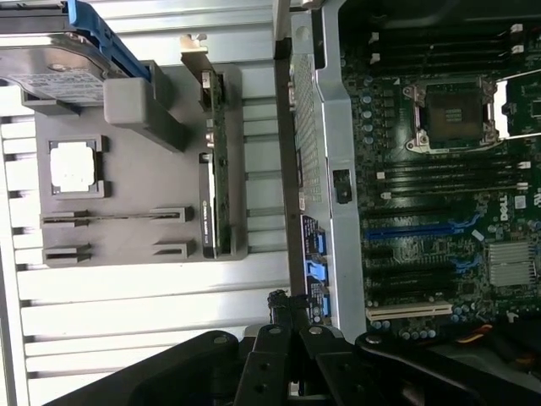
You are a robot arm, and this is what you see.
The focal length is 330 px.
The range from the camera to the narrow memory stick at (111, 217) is 331 mm.
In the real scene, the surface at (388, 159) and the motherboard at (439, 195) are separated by 65 mm, point to point.
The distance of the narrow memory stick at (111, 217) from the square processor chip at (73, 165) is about 67 mm.
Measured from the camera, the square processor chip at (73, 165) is 335 mm away.
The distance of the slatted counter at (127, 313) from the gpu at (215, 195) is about 187 mm.
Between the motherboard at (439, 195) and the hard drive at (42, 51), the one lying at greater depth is the motherboard.
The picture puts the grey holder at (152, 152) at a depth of 352 mm.
